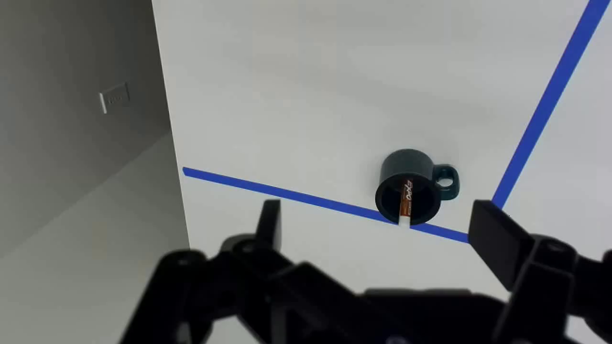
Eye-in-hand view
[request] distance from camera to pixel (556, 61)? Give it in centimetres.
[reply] about 49.1 cm
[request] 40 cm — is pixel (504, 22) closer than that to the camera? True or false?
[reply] false
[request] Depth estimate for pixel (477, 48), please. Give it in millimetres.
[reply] about 506 mm
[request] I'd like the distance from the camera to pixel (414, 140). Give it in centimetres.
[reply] about 60.8 cm
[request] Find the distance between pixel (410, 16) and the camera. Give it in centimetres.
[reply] about 50.5 cm
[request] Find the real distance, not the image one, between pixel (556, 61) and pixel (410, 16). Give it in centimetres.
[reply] about 21.2 cm
